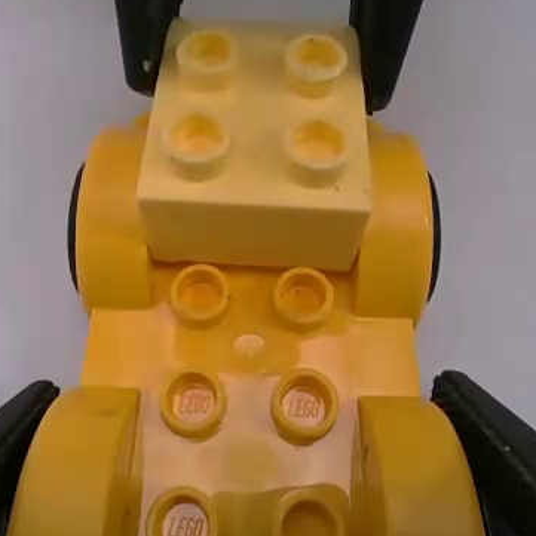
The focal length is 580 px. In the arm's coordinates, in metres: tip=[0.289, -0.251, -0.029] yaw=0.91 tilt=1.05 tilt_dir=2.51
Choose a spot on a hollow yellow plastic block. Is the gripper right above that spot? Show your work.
Hollow yellow plastic block: at (254, 178)
Where the gripper would land: (245, 410)
Error right in the picture ≈ 0.004 m
Error up in the picture ≈ 0.022 m
Picture right, in the arm's axes = (cos(yaw), sin(yaw)) = (cos(0.91), sin(0.91)) = (0.614, 0.790)
Picture up, in the arm's axes = (-sin(yaw), cos(yaw)) = (-0.790, 0.614)
Move = error right × picture right + error up × picture up = 0.004 × (0.614, 0.790) + 0.022 × (-0.790, 0.614) = (-0.015, 0.017) m
New position = tip + move = (0.289, -0.251) + (-0.015, 0.017) = (0.274, -0.234) m
Distance to move = √((-0.015)² + 0.017²) = 0.023 m
Lined up (within 0.02 m)? 0.023 ≥ 0.02, so no
